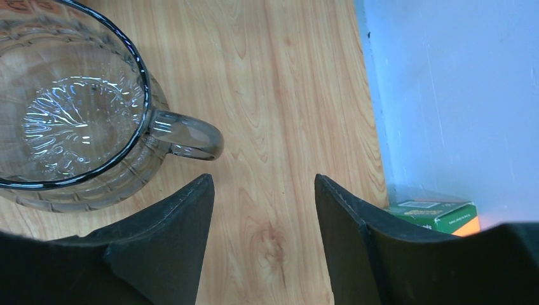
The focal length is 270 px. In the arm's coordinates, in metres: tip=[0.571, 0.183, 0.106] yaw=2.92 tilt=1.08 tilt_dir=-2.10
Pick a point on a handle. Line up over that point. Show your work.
Handle: pixel (193, 136)
Where the gripper would land: (209, 183)
Gap right in the image ≈ -0.035 m
Gap up in the image ≈ 0.024 m
Image right, in the arm's axes = (cos(yaw), sin(yaw)) = (cos(2.92), sin(2.92)) = (-0.976, 0.220)
Image up, in the arm's axes = (-sin(yaw), cos(yaw)) = (-0.220, -0.976)
Move = gap right * image right + gap up * image up = -0.035 * (-0.976, 0.220) + 0.024 * (-0.220, -0.976) = (0.029, -0.031) m
Target = tip + move = (0.571, 0.183) + (0.029, -0.031) = (0.600, 0.152) m
Distance to move = sqrt(0.029^2 + (-0.031)^2) = 0.042 m
Lined up before the move (within 0.02 m)? 0.042 >= 0.02, so no
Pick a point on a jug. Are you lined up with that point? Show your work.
Jug: pixel (90, 129)
Where the gripper would land: (209, 183)
Gap right in the image ≈ -0.085 m
Gap up in the image ≈ 0.038 m
Image right, in the arm's axes = (cos(yaw), sin(yaw)) = (cos(2.92), sin(2.92)) = (-0.976, 0.220)
Image up, in the arm's axes = (-sin(yaw), cos(yaw)) = (-0.220, -0.976)
Move = gap right * image right + gap up * image up = -0.085 * (-0.976, 0.220) + 0.038 * (-0.220, -0.976) = (0.075, -0.056) m
Target = tip + move = (0.571, 0.183) + (0.075, -0.056) = (0.646, 0.127) m
Distance to move = sqrt(0.075^2 + (-0.056)^2) = 0.094 m
Lined up (within 0.02 m)? 0.094 >= 0.02, so no
